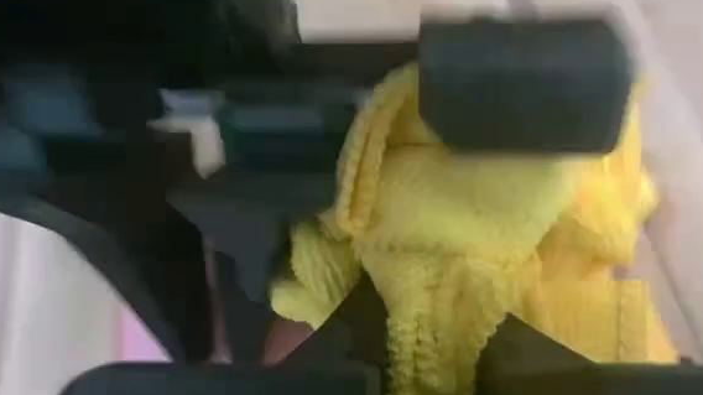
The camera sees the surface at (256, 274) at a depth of 11.2 centimeters.
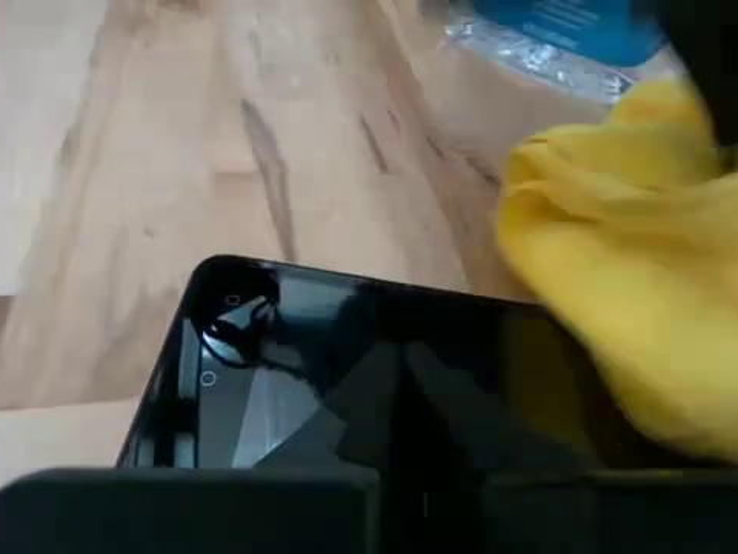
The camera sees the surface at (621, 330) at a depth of 13.7 centimeters.
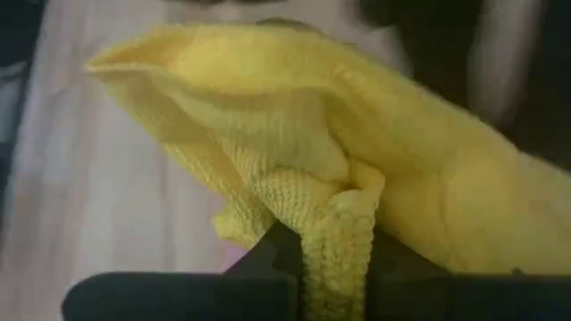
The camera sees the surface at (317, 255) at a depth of 6.7 centimeters.
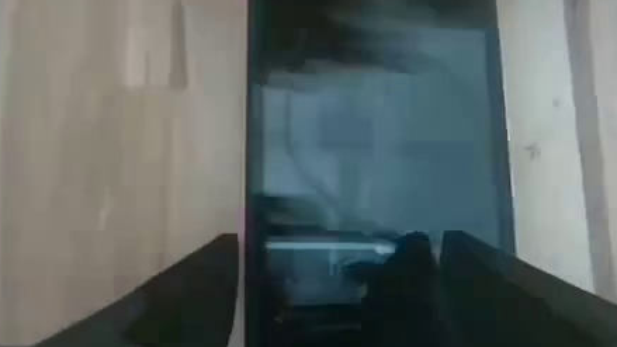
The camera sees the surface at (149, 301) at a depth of 7.0 centimeters.
